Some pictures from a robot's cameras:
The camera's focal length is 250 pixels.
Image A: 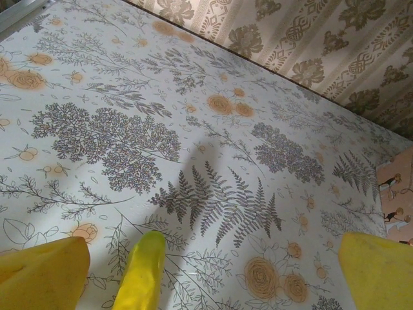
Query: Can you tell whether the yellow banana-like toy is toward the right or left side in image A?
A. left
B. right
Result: A.
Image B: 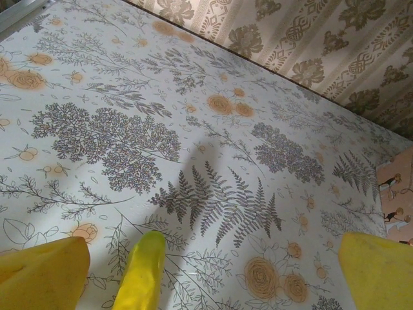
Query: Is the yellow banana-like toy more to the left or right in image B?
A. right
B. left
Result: B.
